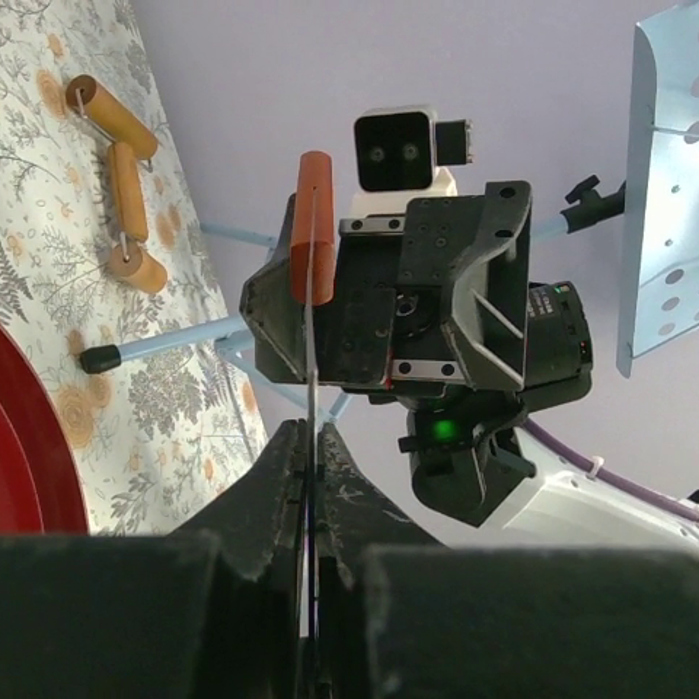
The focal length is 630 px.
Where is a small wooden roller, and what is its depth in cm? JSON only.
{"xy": [134, 268], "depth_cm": 50.7}
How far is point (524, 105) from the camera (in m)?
0.705
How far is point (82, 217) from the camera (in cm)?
50.5
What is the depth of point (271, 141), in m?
0.754
